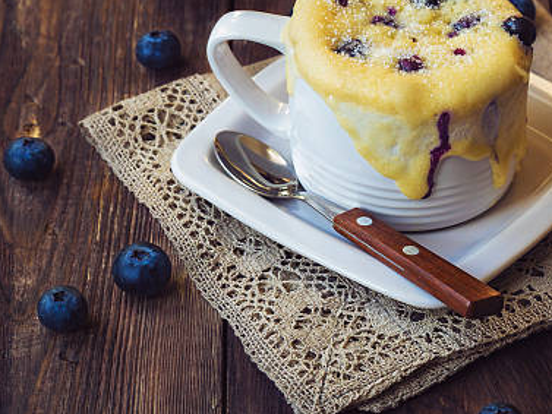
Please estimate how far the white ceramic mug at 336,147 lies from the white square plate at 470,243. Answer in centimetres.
Roughly 5.5 cm.
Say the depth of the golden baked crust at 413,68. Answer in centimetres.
Roughly 49.1 cm.
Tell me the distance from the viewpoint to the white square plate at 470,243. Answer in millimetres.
Roughly 518 mm.
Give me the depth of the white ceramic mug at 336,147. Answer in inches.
Roughly 19.8 in.
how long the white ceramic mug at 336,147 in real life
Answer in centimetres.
Roughly 9.9 cm.
